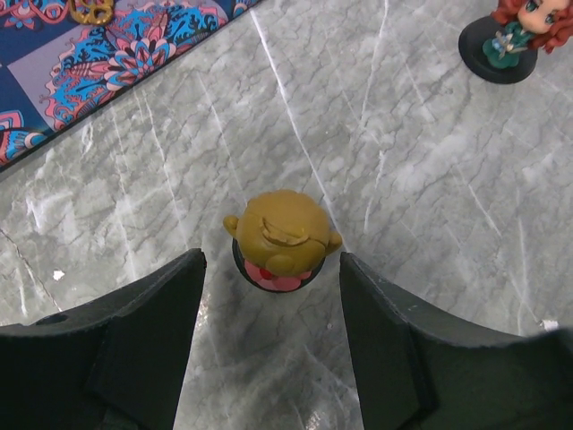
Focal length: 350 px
The z-distance from the camera to the spot at <169, 81> is 0.199 meters.
The estimated distance from the spot at <479, 37> to the spot at <63, 143> is 0.246 meters.
In this image, the depth of the spot at <290, 148> is roughly 0.190 meters.
The photo places the spot at <63, 143> at a depth of 0.188 meters.
The camera sees the spot at <102, 40> at a depth of 0.198 meters.
The camera is separated from the spot at <377, 265> by 0.176 meters.
